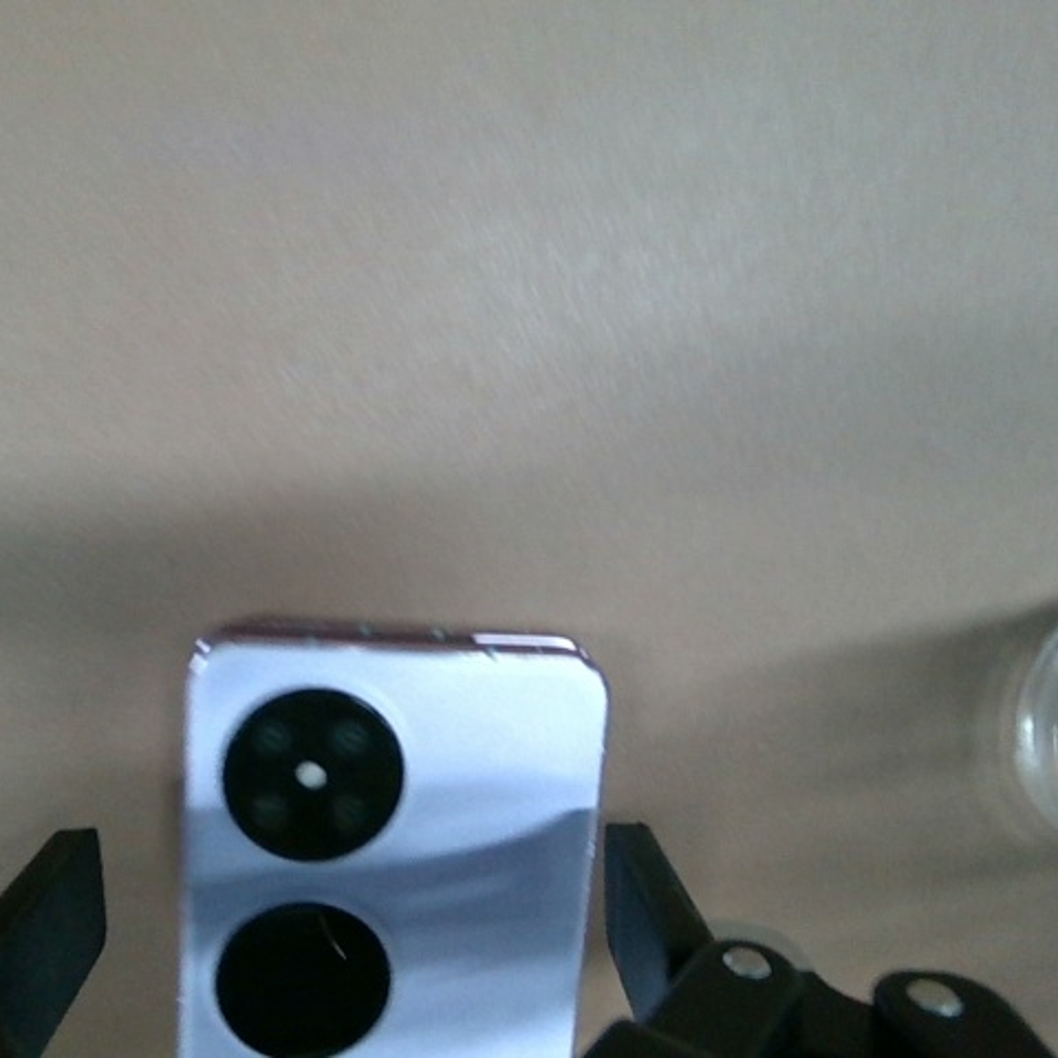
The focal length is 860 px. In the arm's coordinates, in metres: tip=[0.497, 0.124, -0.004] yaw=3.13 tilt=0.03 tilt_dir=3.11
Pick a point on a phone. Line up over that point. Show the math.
Phone: pixel (393, 783)
Spot straight below the gripper: (354, 843)
Offset right in the image ≈ 0.008 m
Offset up in the image ≈ 0.019 m
Image right, in the arm's axes = (cos(yaw), sin(yaw)) = (cos(3.13), sin(3.13)) = (-1.000, 0.012)
Image up, in the arm's axes = (-sin(yaw), cos(yaw)) = (-0.012, -1.000)
Move = offset right × image right + offset up × image up = 0.008 × (-1.000, 0.012) + 0.019 × (-0.012, -1.000) = (-0.008, -0.019) m
New position = tip + move = (0.497, 0.124) + (-0.008, -0.019) = (0.489, 0.105) m
Length of the move = √((-0.008)² + (-0.019)²) = 0.021 m
Already lined up (within 0.02 m)? 0.021 ≥ 0.02, so no
